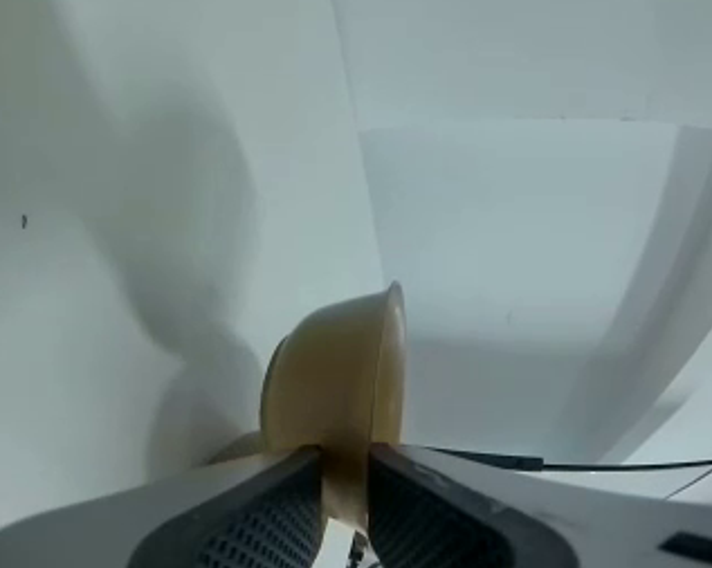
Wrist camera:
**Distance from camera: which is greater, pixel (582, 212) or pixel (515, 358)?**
Pixel (515, 358)

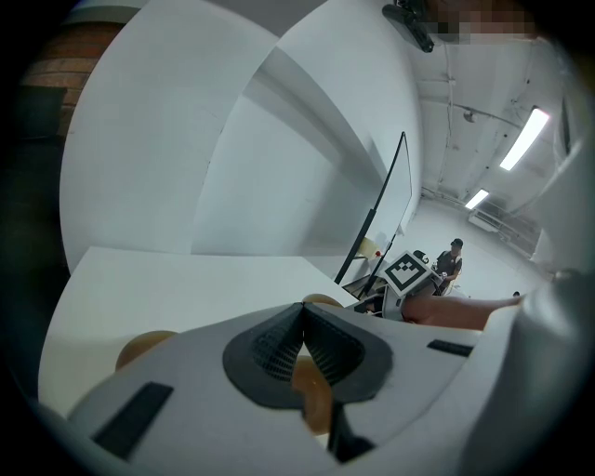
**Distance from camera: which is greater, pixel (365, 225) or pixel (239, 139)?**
Pixel (365, 225)

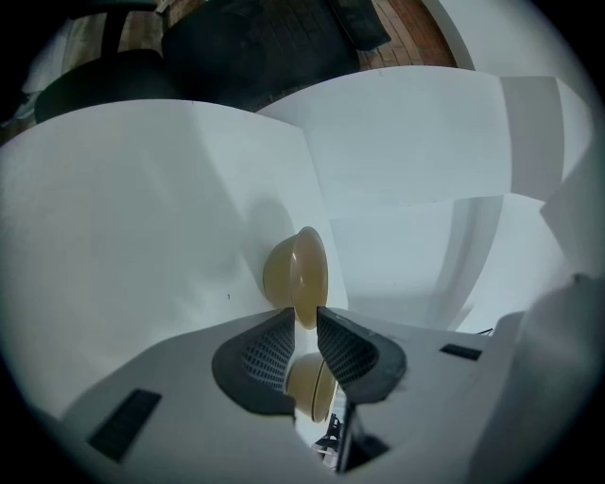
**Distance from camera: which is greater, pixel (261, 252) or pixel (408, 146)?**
Pixel (408, 146)

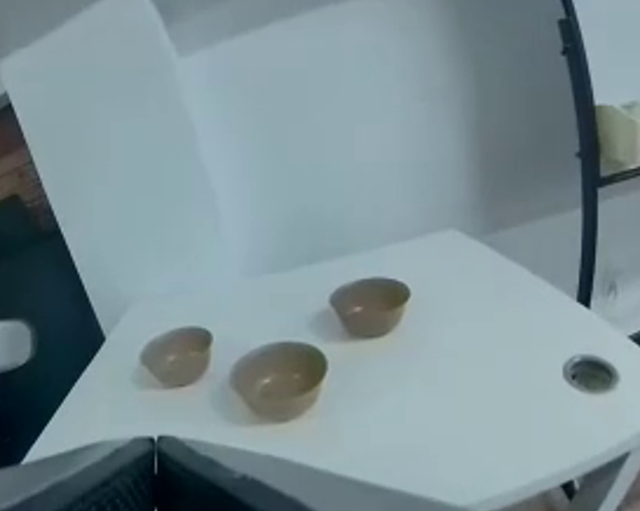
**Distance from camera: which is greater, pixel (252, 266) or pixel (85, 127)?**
Pixel (252, 266)

